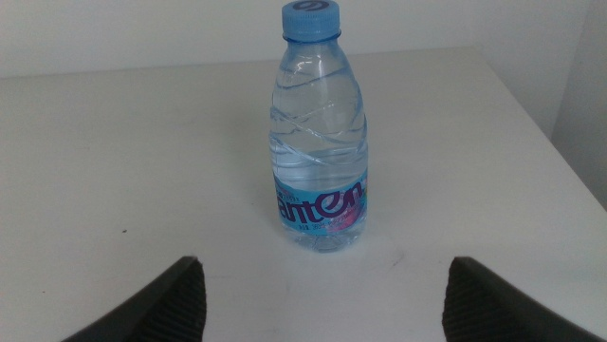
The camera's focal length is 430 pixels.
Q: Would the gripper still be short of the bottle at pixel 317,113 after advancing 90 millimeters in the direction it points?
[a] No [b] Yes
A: b
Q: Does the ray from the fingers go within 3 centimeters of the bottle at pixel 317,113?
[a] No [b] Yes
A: b
